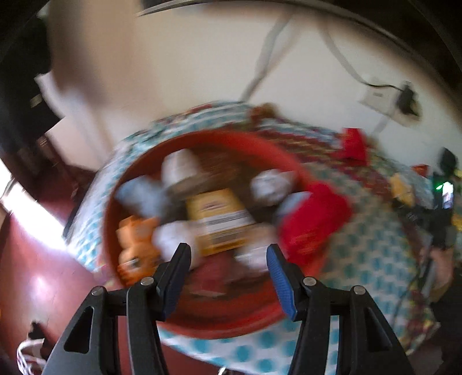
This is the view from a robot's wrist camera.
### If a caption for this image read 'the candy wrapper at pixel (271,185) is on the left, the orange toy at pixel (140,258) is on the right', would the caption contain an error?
yes

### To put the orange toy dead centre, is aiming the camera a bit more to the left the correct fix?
yes

